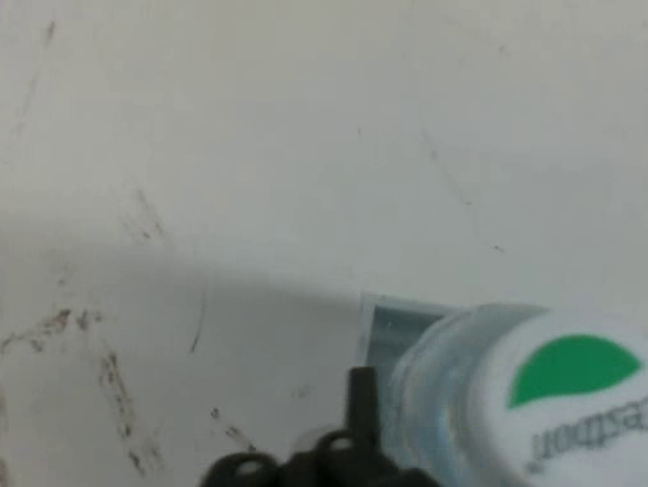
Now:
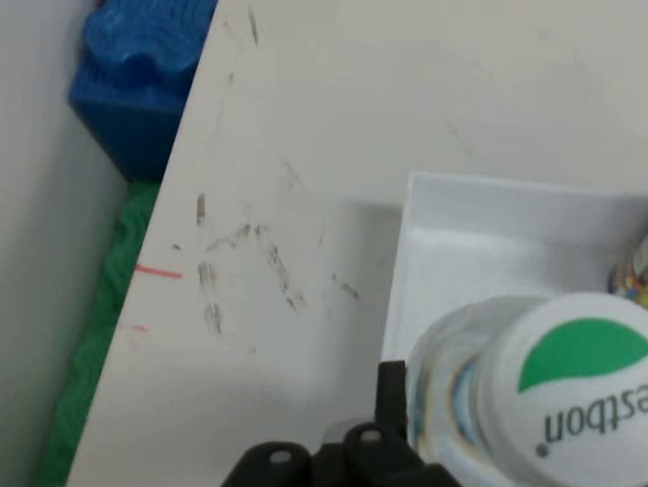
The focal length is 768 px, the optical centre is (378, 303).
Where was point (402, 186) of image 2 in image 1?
[343, 250]
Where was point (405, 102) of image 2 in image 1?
[354, 94]
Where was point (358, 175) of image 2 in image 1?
[267, 225]
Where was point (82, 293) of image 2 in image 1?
out of view
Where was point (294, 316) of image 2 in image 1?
[141, 486]
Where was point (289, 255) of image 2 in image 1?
[138, 370]
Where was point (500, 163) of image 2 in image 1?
[512, 216]
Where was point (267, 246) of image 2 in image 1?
[100, 352]
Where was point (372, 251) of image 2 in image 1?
[284, 368]
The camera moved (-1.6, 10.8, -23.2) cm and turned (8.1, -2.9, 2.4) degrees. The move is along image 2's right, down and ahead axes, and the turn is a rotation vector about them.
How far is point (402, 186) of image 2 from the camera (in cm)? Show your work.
Same point in image 1: (343, 250)
Lens distortion: small
Corrected for the turn = (343, 250) rotated by (-8.1, 2.9, -2.4) degrees = (382, 359)
Disparity in y = 359 − 186 = 173 px
Pixels from centre = 359 − 303 = 56 px
Depth = (focal length × move down − pixels from centre × move ahead) ÷ disparity = (768 × 10.8 − 56 × (-23.2)) ÷ 173 = (8294.4 − (-1299.2)) ÷ 173 = 9593.6 ÷ 173 = 55.5 cm
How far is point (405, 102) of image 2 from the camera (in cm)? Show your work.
Same point in image 1: (354, 94)
Lens distortion: small
Corrected for the turn = (354, 94) rotated by (-8.1, 2.9, -2.4) degrees = (387, 207)
Disparity in y = 207 − 102 = 105 px
Pixels from centre = 207 − 303 = -96 px
Depth = (focal length × move down − pixels from centre × move ahead) ÷ disparity = (768 × 10.8 − (-96) × (-23.2)) ÷ 105 = (8294.4 − 2227.2) ÷ 105 = 6067.2 ÷ 105 = 57.8 cm
